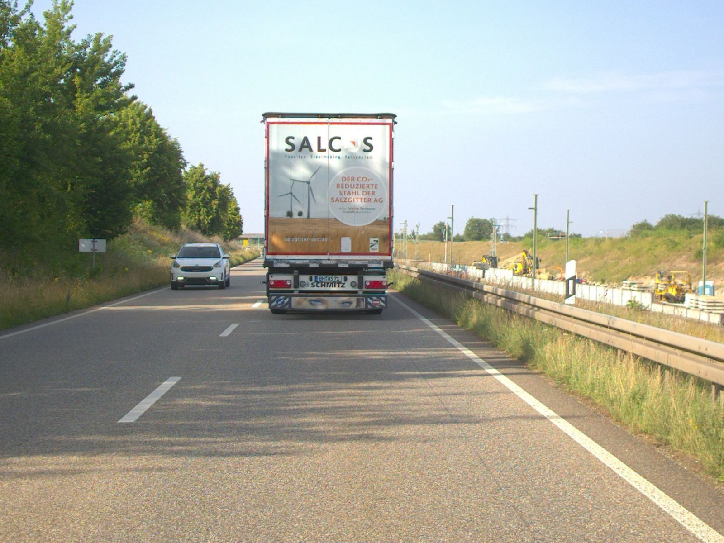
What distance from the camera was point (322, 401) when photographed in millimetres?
15127

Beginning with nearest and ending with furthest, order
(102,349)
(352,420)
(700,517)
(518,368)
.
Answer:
(700,517) < (352,420) < (518,368) < (102,349)

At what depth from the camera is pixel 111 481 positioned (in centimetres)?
1002

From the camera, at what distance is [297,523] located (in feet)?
27.9

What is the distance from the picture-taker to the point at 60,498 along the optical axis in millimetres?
9328

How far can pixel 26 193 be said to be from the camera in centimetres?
4645

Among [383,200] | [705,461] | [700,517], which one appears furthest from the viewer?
[383,200]

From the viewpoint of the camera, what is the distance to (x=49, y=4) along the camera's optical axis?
55.3 metres

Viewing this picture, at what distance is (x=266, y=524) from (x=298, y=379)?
8.98 m

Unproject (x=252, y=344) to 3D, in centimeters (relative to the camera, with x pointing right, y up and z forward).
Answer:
(-165, -110, 2343)

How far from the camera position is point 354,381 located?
1727cm

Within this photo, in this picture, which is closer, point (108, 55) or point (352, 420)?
point (352, 420)

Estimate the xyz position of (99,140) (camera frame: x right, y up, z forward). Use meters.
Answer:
(-10.03, 4.96, 59.18)

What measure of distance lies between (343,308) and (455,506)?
20.6 m

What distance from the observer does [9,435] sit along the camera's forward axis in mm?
12435

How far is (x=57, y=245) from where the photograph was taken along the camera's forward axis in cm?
5062

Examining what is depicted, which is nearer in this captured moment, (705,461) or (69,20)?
(705,461)

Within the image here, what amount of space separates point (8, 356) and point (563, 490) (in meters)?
12.9

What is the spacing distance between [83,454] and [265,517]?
2.84 meters

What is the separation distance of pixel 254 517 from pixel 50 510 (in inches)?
47.3

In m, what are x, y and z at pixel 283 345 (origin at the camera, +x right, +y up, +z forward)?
(-1.19, -1.10, 23.49)

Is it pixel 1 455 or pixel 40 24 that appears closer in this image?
pixel 1 455

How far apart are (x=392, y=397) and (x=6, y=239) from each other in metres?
35.5
